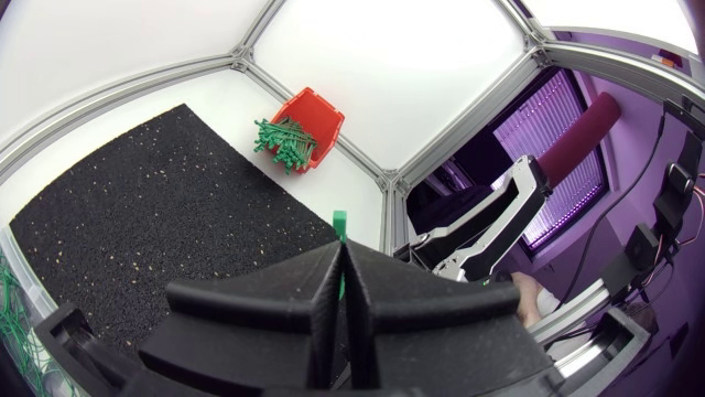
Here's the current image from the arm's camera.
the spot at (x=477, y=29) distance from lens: 58.9 centimetres
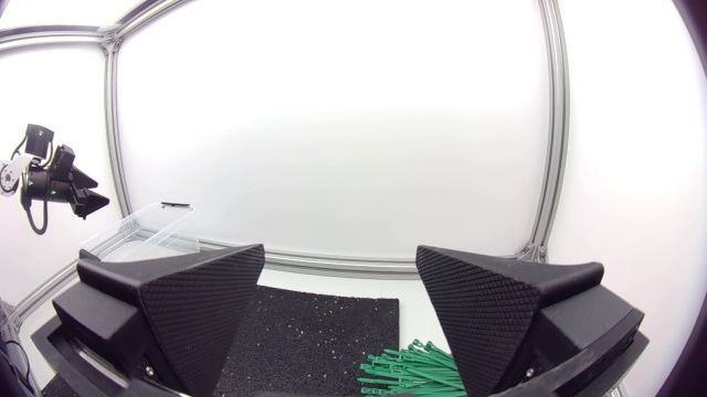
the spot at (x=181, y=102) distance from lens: 55.1 centimetres
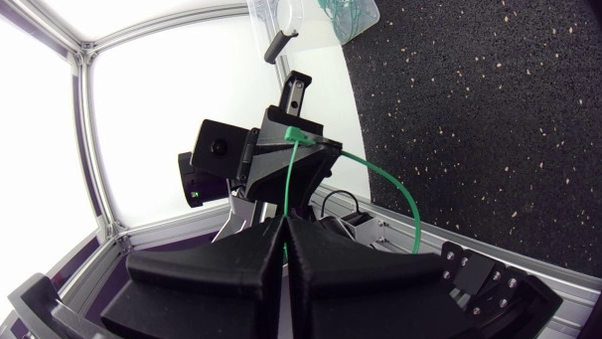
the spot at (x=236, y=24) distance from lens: 69.1 centimetres
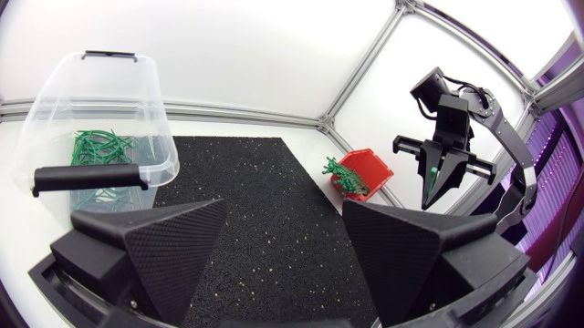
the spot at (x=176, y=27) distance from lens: 37.1 centimetres
